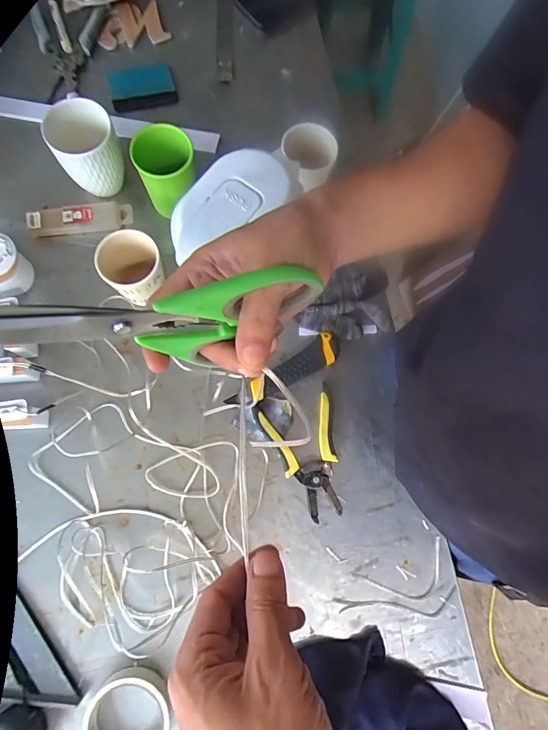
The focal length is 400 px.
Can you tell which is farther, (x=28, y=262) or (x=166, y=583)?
(x=28, y=262)

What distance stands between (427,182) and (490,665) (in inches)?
56.00

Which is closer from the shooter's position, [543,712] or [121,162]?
[121,162]

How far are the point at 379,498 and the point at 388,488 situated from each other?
1.7 centimetres

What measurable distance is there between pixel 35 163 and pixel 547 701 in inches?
72.70

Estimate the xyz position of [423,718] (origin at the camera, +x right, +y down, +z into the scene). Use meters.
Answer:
(0.167, 0.397, 0.449)

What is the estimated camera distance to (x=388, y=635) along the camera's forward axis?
1.586 feet

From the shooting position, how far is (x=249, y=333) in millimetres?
230

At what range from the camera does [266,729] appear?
0.565ft

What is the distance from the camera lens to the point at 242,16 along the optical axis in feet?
2.172

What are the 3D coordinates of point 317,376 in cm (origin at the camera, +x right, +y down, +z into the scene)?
(5.8, 1.5, 53.9)

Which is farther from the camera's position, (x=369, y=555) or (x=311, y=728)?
(x=369, y=555)

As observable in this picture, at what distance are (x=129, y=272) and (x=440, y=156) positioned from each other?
39.2 centimetres

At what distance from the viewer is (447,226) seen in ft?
1.044

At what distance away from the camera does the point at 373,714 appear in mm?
435

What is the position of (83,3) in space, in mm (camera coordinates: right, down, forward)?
(-302, -574, 635)

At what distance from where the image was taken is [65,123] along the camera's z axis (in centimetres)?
49.1

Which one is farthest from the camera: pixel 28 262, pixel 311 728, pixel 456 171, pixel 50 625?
pixel 28 262

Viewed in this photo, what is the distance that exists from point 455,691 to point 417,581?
0.124 m

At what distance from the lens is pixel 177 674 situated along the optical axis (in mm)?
194

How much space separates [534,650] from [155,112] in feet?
5.490

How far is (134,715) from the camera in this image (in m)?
0.454

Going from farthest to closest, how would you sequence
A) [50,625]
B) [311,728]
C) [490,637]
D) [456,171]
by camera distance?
[490,637]
[50,625]
[456,171]
[311,728]
